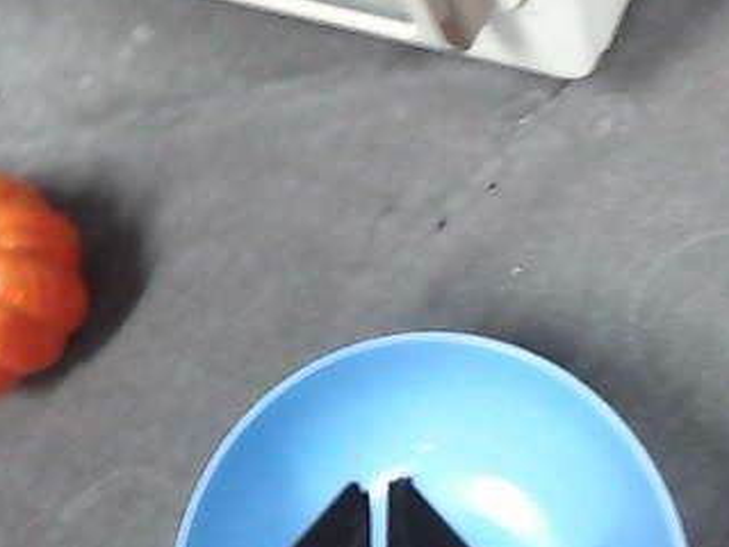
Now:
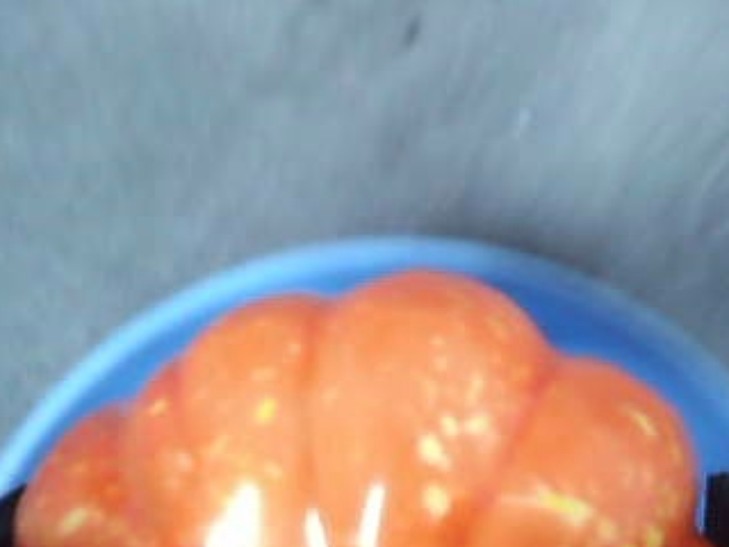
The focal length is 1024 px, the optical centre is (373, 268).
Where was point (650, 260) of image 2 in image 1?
[604, 346]
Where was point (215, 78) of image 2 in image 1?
[328, 269]
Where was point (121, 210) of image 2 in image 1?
[278, 355]
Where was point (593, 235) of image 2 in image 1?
[566, 334]
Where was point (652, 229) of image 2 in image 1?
[604, 325]
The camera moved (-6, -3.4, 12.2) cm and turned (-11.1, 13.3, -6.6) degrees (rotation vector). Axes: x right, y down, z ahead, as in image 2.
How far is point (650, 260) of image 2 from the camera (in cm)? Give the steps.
In image 1: (604, 346)
Lens distortion: small
Without the rotation = (604, 346) rotated by (11.1, -13.3, 6.6) degrees = (364, 159)
Parallax in x = 364 - 650 = -286 px
Pixels from centre = 364 - 373 = -9 px
Depth = (focal length * move right - pixels from centre * move ahead) / parallax = (1024 * (-6) - (-9) * 12.2) / (-286) = (-6144 - (-109.8)) / (-286) = -6034.2 / (-286) = 21.1 cm
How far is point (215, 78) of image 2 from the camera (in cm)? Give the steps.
In image 1: (328, 269)
Lens distortion: small
Without the rotation = (328, 269) rotated by (11.1, -13.3, 6.6) degrees = (91, 44)
Parallax in x = 91 - 215 = -124 px
Pixels from centre = 91 - 373 = -282 px
Depth = (focal length * move right - pixels from centre * move ahead) / parallax = (1024 * (-6) - (-282) * 12.2) / (-124) = (-6144 - (-3440.4)) / (-124) = -2703.6 / (-124) = 21.8 cm
